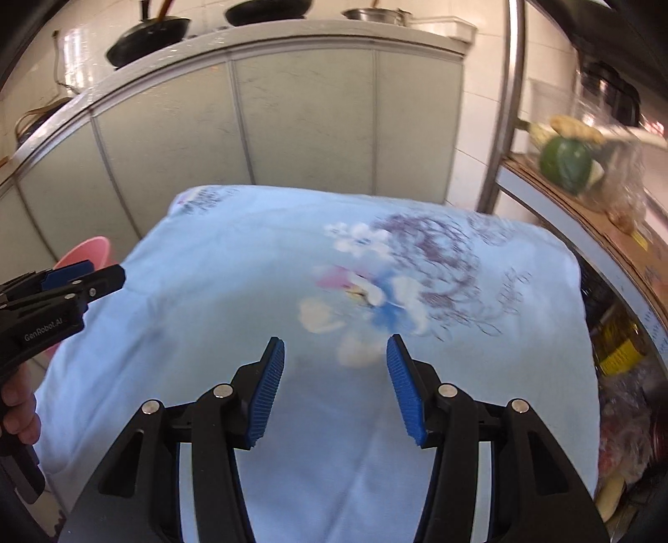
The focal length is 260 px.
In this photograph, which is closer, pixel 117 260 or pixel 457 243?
pixel 457 243

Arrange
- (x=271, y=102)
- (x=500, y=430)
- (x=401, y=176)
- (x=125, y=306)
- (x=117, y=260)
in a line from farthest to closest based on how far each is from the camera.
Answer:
(x=401, y=176)
(x=117, y=260)
(x=271, y=102)
(x=125, y=306)
(x=500, y=430)

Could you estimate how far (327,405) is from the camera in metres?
0.146

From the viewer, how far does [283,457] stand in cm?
12.2

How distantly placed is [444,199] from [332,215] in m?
0.949

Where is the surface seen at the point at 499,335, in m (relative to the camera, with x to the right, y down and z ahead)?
(0.129, 0.047, 0.168)

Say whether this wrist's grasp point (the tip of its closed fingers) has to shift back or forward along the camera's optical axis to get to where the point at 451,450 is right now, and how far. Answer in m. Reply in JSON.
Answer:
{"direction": "back", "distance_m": 0.079}

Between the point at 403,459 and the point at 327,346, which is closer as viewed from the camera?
the point at 403,459

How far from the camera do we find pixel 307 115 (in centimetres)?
59.9

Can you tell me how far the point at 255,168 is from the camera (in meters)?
0.652

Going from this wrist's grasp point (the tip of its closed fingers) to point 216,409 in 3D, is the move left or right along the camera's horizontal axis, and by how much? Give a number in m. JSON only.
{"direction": "left", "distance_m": 0.037}

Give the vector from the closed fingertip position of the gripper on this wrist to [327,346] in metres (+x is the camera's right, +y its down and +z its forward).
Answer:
(-0.006, 0.013, 0.046)

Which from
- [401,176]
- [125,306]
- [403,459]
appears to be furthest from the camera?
[401,176]

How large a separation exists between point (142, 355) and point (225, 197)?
0.226m

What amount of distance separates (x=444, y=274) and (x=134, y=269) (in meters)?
0.331

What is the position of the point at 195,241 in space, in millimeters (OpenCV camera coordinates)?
(-160, -39, 262)

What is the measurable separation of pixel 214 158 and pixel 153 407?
0.682 metres

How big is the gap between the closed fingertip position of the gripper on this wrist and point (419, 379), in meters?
0.054

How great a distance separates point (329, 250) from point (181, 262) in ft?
0.521

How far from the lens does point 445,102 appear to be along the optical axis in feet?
2.283

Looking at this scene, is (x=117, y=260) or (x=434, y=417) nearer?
(x=434, y=417)

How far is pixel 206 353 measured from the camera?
6.74 inches

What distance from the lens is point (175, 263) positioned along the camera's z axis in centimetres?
24.0

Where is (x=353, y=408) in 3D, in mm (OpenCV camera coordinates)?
(11, 82, 144)

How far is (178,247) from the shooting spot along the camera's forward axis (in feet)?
0.846

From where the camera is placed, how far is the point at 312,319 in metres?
0.192

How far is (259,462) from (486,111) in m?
1.023
